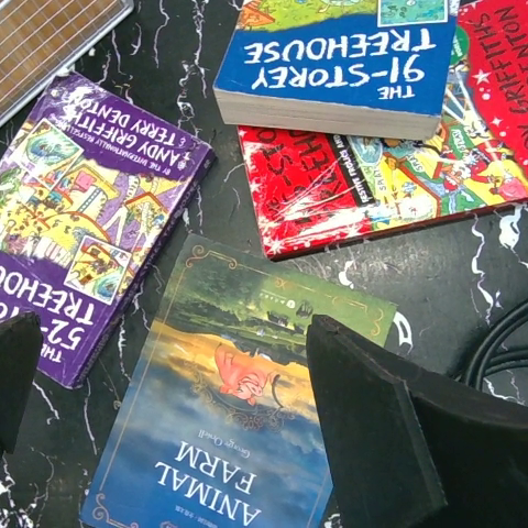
(1) Would the purple book at [65, 228] be in the half of this photo touching the neighbouring image if the neighbour went on the left?
Solution: yes
(2) If the arm adds an item to the right end of the row formed by the purple book at [65, 228] and the blue book at [334, 68], which one does it go next to, the blue book at [334, 68] or the purple book at [65, 228]?
Solution: the blue book
